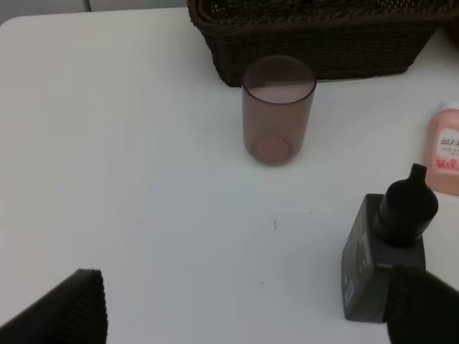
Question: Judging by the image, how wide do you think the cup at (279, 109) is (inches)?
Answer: Roughly 2.4 inches.

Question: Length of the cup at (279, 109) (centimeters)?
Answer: It measures roughly 10.5 centimeters.

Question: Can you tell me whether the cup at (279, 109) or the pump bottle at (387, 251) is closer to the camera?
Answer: The pump bottle, by the look of it.

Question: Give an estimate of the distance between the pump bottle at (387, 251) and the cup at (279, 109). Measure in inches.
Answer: 6.0 inches or so.

